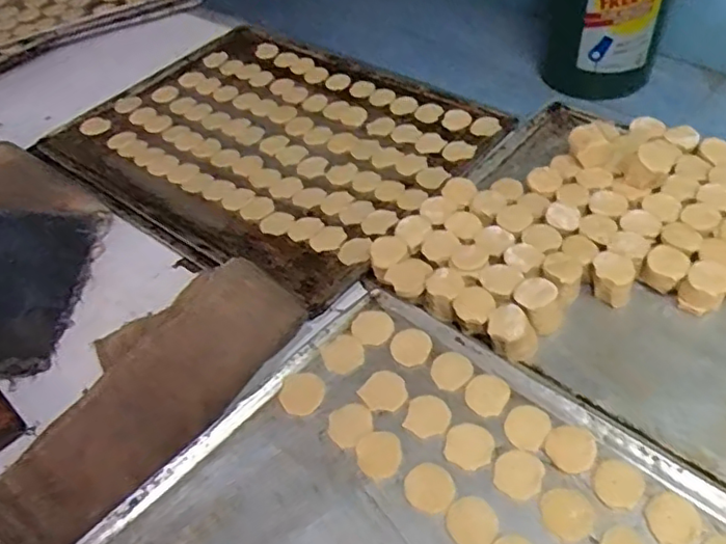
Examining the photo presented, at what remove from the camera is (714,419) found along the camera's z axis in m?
0.429

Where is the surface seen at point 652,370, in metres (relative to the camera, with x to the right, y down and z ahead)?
(0.221, 0.075, 0.466)

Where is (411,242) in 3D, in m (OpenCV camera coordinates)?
(0.043, -0.026, 0.548)

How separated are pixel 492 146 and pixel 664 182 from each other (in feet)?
0.591

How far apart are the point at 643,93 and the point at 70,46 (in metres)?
1.797

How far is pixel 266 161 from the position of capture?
2.268ft

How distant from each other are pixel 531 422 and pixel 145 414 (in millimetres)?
276

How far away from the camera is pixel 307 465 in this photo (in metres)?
0.421

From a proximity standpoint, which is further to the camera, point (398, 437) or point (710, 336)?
point (710, 336)

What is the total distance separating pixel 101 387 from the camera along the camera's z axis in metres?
0.491

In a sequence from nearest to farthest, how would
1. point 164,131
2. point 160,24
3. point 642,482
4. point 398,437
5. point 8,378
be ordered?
1. point 642,482
2. point 398,437
3. point 8,378
4. point 164,131
5. point 160,24

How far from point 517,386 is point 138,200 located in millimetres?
432

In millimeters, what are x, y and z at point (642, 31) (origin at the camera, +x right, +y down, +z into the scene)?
(863, -742, 1890)

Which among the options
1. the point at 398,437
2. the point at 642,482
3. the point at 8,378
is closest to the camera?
the point at 642,482

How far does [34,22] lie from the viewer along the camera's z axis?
0.907 m

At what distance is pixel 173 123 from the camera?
763 mm

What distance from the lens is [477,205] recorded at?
0.567 m

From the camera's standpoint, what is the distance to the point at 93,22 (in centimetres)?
93.1

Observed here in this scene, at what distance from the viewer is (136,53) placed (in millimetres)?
928

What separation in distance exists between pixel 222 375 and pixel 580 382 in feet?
0.894

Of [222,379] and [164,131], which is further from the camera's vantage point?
[164,131]

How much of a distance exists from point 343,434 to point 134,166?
0.421 meters
